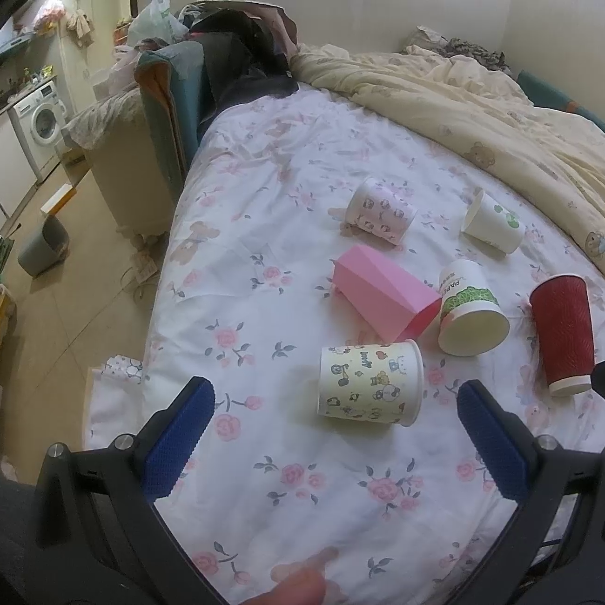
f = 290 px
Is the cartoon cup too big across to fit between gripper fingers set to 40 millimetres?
yes

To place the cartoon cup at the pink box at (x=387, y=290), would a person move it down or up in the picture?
up

